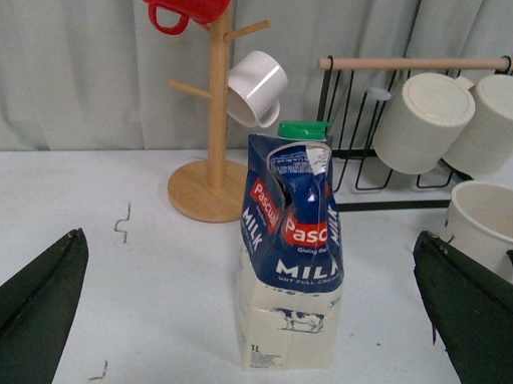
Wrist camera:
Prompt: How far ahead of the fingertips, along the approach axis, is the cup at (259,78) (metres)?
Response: 0.361 m

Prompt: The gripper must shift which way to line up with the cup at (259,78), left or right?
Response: right

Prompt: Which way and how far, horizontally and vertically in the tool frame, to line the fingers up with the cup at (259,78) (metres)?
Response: right: 0.052 m and down: 0.091 m

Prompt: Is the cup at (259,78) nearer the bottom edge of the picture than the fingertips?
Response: no

